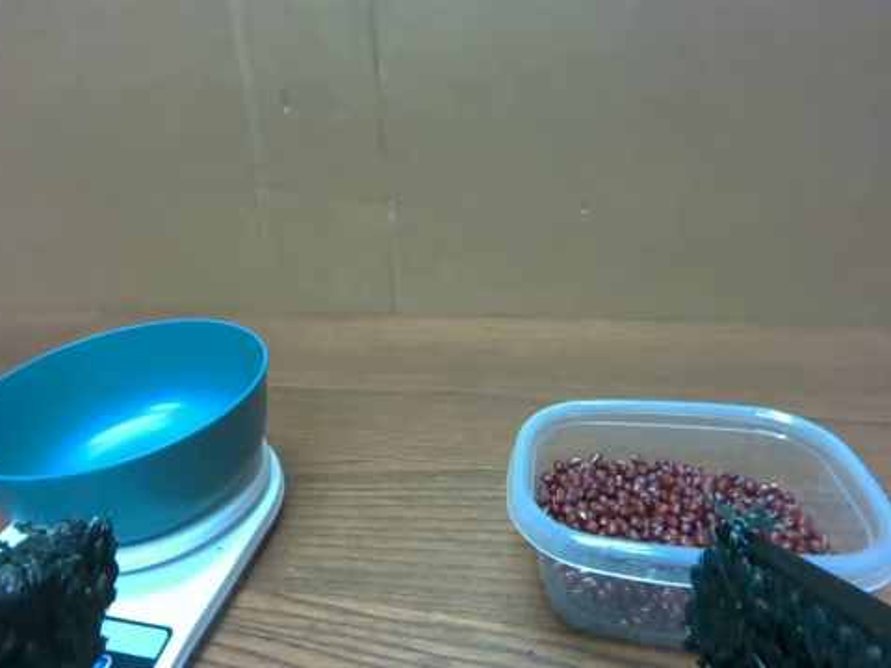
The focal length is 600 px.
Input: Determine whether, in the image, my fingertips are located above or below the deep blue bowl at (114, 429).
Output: below
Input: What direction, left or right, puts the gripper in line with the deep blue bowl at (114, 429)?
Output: left
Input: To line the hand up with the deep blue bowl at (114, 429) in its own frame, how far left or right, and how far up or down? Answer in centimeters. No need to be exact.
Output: left 20; down 16
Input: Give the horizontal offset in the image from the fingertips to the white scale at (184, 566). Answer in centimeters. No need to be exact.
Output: left 12
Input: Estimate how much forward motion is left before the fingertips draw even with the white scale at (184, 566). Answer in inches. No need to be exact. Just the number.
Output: 6
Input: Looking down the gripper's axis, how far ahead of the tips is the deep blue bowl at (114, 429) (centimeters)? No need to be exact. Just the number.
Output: 27
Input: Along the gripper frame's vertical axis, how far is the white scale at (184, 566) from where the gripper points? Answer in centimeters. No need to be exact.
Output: down 17
